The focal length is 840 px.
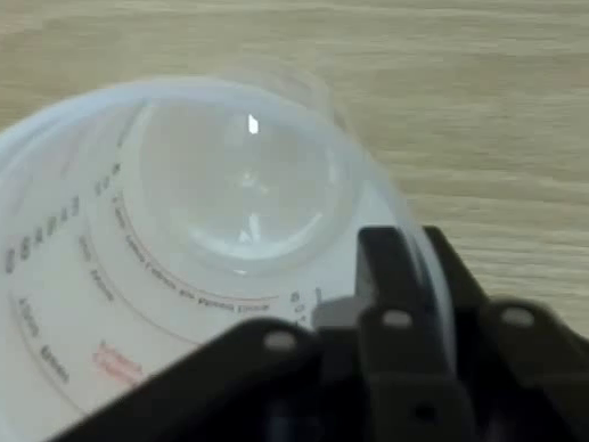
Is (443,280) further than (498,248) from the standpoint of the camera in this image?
No

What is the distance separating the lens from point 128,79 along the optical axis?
31.0cm

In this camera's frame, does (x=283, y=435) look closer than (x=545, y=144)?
Yes

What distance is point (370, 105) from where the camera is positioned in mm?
308

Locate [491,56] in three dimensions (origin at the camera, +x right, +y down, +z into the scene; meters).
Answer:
(0.070, -0.059, 0.299)

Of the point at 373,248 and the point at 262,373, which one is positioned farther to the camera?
the point at 373,248

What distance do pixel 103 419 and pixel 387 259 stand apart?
6.7 cm

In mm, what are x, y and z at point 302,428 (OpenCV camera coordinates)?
(1, 30, 122)

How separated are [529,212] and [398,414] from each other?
237 mm

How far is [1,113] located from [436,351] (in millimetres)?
247

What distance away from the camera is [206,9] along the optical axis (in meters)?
0.298

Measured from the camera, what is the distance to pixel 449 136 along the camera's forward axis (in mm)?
311

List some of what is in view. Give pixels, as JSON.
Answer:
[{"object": "cup", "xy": [164, 269]}]

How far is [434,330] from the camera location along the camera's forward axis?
0.417 ft

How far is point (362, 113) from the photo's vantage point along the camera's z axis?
31.0 cm

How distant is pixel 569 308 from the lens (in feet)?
1.101

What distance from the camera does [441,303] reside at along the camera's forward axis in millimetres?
141

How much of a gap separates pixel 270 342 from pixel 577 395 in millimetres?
41
